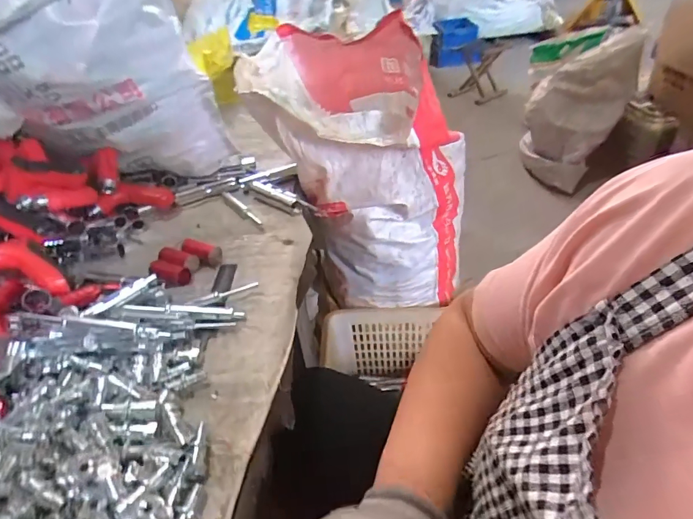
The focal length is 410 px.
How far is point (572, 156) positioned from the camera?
187.0cm

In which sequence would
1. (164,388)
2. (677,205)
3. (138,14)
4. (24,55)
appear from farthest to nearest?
1. (138,14)
2. (24,55)
3. (164,388)
4. (677,205)

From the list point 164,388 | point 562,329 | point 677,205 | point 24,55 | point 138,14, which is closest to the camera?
point 677,205

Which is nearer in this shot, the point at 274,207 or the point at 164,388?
the point at 164,388

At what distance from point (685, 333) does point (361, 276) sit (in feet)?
2.506

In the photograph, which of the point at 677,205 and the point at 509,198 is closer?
the point at 677,205

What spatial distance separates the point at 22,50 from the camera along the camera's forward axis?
62.0 centimetres

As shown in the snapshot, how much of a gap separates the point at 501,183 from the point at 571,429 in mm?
1831

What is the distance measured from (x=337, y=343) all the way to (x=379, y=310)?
15.6 centimetres

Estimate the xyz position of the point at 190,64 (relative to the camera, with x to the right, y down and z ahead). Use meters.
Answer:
(-0.307, -0.383, 0.802)

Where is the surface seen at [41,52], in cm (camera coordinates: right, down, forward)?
(-46.4, -31.5, 62.6)

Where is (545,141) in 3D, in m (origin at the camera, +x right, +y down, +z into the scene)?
(0.944, -0.561, 1.922)

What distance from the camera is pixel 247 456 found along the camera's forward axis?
0.403 meters

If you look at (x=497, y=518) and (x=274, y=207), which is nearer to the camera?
(x=497, y=518)

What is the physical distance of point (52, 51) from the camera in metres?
0.634

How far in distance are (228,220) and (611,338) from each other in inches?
25.98

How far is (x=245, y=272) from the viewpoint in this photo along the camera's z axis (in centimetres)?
62.4

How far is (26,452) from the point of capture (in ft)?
1.169

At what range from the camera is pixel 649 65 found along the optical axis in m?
1.746

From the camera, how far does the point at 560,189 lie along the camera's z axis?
1.862 metres

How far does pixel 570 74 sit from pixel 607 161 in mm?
430

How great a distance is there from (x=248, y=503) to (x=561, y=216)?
1.875 meters

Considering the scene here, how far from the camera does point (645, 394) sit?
0.606 feet
